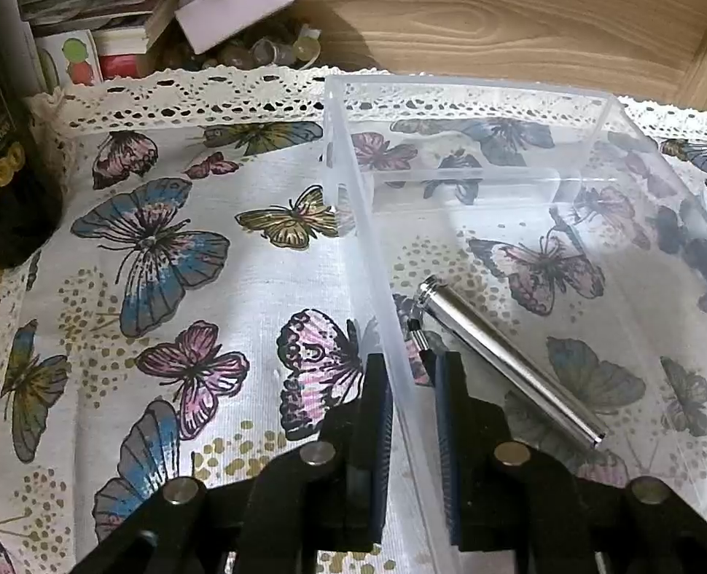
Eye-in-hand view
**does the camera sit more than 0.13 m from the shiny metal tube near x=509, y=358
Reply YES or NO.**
YES

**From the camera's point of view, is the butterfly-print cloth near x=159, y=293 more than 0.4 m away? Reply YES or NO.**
NO

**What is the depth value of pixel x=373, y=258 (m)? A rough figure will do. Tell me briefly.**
The estimated depth of pixel x=373, y=258 from the camera is 0.13 m.

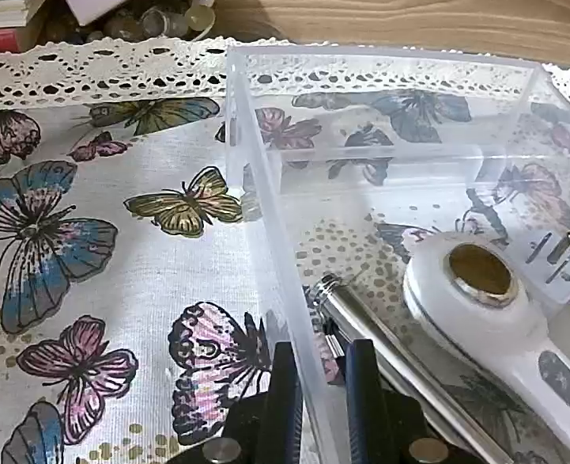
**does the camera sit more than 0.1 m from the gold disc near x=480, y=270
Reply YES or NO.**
YES

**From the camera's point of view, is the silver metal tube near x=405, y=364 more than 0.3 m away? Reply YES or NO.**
NO

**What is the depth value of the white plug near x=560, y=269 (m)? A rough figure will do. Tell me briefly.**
The estimated depth of the white plug near x=560, y=269 from the camera is 0.19 m.

